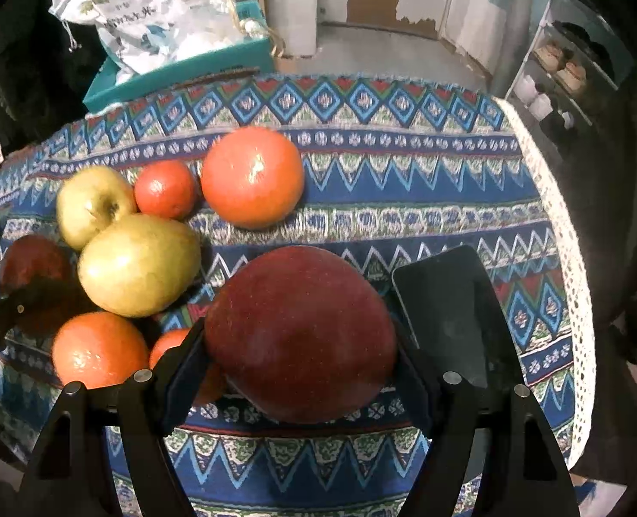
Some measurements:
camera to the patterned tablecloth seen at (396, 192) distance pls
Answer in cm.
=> 19.6
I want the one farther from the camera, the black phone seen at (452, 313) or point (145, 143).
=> point (145, 143)
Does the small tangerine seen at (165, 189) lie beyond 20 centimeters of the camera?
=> no
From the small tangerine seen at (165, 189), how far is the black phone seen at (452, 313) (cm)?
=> 20.3
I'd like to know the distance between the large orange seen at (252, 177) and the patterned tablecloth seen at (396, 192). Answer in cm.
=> 11.2
